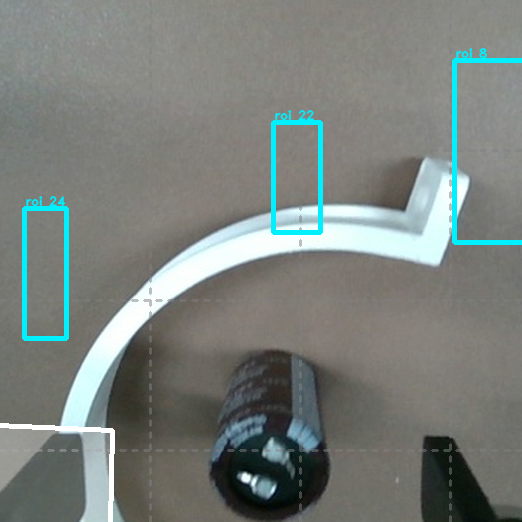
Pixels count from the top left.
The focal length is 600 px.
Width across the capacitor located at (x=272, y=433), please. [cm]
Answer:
2.5 centimetres
